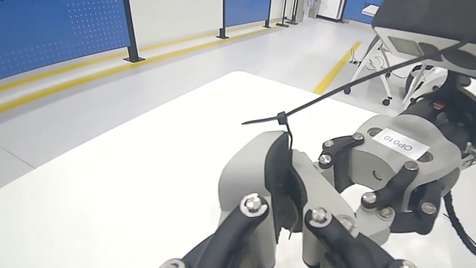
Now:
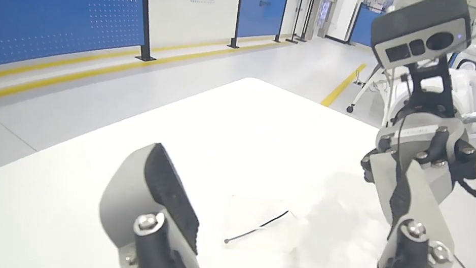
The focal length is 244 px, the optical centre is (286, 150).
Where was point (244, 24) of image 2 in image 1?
[231, 12]
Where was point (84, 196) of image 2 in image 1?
[60, 224]
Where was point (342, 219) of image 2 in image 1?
hidden
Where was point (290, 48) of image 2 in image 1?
[281, 33]
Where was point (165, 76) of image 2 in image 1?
[155, 76]
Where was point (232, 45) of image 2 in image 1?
[222, 36]
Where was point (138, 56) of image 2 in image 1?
[126, 57]
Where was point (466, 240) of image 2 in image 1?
[474, 214]
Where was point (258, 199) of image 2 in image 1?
hidden
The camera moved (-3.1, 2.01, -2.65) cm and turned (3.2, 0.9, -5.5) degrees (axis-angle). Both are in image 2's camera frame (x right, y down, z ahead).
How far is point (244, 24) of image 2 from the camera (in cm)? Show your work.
Same point in image 1: (231, 12)
Lens distortion: small
With the camera's turn undone = (231, 12) rotated by (-3.2, -0.9, 5.5) degrees = (241, 24)
Shift in x = 241 − 244 = -3 px, too small to triangulate
Depth by eye ≈ 332.3 cm
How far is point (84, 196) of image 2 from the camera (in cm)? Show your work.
Same point in image 1: (60, 224)
Lens distortion: too large to triangulate
Depth by eye ≈ 29.8 cm
